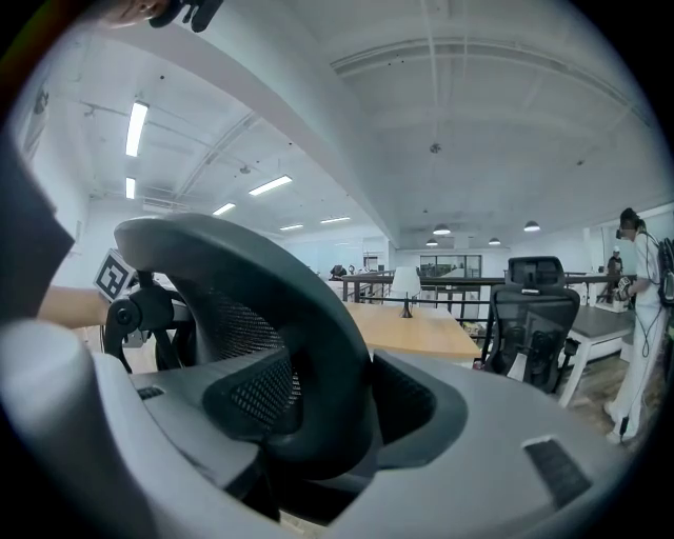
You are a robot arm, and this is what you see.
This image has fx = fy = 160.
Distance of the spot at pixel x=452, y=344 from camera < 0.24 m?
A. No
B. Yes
A.
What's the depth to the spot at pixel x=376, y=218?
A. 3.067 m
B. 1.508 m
A.
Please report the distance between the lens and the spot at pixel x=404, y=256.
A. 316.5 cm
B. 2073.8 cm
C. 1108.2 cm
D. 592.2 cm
D.
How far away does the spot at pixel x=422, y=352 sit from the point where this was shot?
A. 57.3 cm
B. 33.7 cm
A.
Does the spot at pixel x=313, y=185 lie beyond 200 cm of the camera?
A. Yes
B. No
A.
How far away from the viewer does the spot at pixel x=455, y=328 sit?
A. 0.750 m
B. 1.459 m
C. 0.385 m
A.
